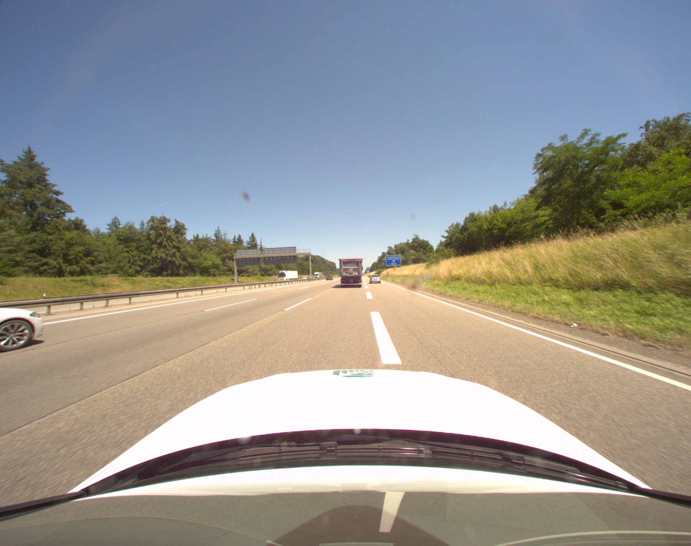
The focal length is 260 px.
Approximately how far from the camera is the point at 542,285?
35.1ft

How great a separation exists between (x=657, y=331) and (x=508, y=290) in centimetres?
692

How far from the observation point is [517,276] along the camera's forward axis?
12938mm

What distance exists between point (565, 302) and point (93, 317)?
1736 cm

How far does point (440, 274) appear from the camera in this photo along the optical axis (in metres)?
25.7

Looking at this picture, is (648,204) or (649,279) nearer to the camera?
(649,279)

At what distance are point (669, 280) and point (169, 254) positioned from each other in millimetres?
79770

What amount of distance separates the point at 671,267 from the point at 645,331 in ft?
10.0

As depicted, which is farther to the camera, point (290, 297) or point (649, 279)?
point (290, 297)

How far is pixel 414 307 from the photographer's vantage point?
11467 mm

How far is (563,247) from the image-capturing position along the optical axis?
12130 mm

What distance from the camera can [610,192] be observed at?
1937 cm

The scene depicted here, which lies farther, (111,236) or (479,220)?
(111,236)

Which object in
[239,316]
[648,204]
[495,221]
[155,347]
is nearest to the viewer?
[155,347]

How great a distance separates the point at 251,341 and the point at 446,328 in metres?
5.08

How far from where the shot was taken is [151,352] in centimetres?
535

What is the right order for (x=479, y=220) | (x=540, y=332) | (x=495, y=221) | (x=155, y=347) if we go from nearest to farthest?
(x=155, y=347) < (x=540, y=332) < (x=495, y=221) < (x=479, y=220)

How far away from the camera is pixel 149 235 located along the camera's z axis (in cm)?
6552

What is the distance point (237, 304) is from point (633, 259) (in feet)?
53.4

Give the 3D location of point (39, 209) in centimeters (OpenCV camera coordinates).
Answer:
(-6315, -1232, 5249)

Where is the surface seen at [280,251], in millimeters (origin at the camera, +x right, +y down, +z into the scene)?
(-19526, -5624, 72391)

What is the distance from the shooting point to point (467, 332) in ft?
21.5

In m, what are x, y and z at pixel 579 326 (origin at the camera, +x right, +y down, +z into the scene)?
(5.79, 1.38, 6.54)
